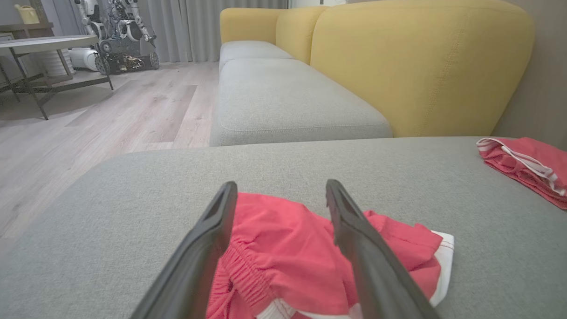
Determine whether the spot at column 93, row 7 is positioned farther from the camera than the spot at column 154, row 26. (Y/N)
N

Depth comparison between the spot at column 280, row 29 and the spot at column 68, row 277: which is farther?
The spot at column 280, row 29

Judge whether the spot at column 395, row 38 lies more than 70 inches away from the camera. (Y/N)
N

